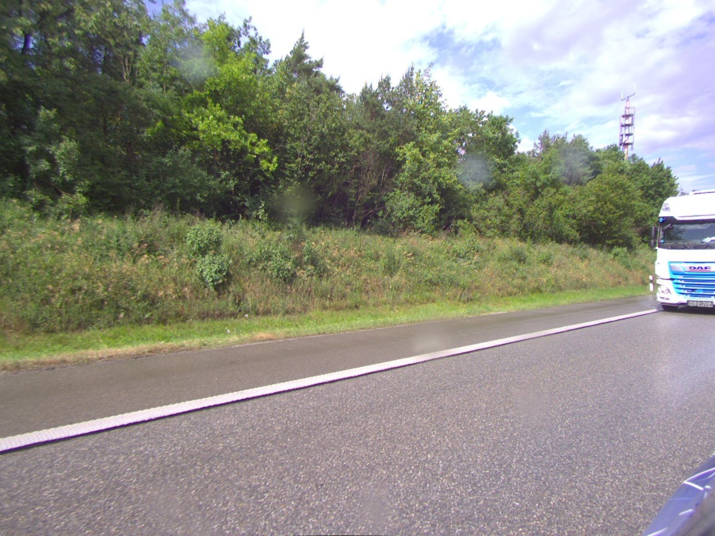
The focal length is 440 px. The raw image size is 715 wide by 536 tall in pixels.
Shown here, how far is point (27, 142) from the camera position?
38.1 ft

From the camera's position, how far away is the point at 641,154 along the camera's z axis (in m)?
65.1

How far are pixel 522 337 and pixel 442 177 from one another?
17015 millimetres

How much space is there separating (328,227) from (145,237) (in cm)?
906

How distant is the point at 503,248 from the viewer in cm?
2622

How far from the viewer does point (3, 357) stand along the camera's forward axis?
6902mm

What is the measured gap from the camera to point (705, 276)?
14327 mm

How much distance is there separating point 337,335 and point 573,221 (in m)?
33.7

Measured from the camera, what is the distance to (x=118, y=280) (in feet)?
32.8

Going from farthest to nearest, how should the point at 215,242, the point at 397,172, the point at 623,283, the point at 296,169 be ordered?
the point at 623,283, the point at 397,172, the point at 296,169, the point at 215,242

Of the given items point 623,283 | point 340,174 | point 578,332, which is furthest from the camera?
point 623,283

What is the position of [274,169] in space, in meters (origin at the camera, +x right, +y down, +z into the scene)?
(-3.50, -4.02, 18.54)

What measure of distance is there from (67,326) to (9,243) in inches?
94.2

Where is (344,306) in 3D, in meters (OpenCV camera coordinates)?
(-0.42, 1.18, 14.10)

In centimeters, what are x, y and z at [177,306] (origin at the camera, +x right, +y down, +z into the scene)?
(-443, 91, 1075)

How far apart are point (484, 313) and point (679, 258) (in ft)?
21.8

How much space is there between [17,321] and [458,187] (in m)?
23.0

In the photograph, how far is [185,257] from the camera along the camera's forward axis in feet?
39.0

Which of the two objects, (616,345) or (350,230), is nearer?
(616,345)

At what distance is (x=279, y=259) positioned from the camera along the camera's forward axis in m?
13.6

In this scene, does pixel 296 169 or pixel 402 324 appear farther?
pixel 296 169

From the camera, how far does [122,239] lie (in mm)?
11140
